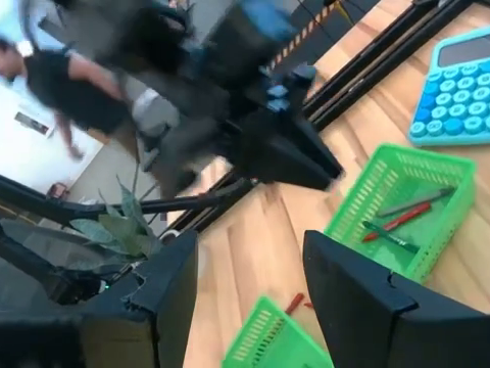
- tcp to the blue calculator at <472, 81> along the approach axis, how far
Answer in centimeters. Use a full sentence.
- The blue calculator at <472, 81> lies ahead of the gripper tips, along the gripper axis, by 30.7 cm.
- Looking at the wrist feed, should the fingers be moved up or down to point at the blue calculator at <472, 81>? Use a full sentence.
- To be aimed dead at the blue calculator at <472, 81>, I should move in my camera view up.
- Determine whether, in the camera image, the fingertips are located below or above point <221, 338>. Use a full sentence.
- In the camera image, the fingertips are above point <221, 338>.
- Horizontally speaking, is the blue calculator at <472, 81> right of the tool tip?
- yes
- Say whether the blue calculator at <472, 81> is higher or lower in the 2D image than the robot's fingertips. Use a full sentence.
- In the 2D image, the blue calculator at <472, 81> appears higher than the robot's fingertips.
